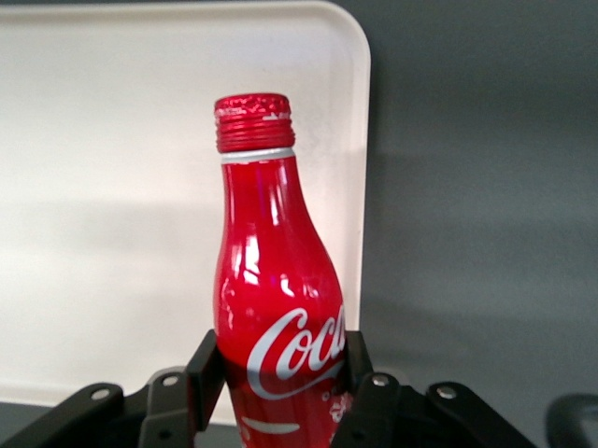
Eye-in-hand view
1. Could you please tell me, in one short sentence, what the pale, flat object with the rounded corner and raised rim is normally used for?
It is normally used for holding or carrying items.
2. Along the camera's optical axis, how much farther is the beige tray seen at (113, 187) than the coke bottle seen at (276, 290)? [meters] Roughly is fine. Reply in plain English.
The gap is 0.14m.
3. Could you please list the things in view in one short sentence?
There is a red Coca-Cola bottle, an off-white tray, a dark grey surface and the black fingers of a gripper.
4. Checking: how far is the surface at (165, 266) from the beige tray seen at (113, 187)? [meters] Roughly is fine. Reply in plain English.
Straight line: 0.07m.
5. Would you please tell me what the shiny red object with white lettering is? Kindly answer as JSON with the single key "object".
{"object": "Coca-Cola bottle"}
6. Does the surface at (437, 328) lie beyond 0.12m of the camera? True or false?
True.
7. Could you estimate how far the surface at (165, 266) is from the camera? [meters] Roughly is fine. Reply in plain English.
Close to 0.25m.
